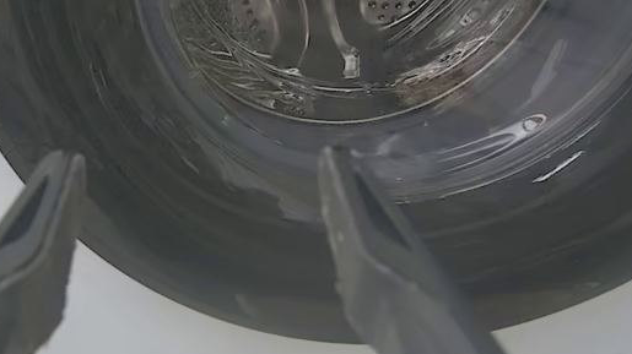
Input: Depth of pixel <140, 72> from the viewer?
Output: 13.4 inches
Input: How far do you reckon pixel <200, 36> is from pixel <581, 282>?
Output: 11.2 inches
Input: Pixel <284, 153> to pixel <238, 254>, how far?
Output: 2.9 inches
Input: How far are pixel <63, 39> and pixel <328, 135> from each other?
Output: 7.7 inches
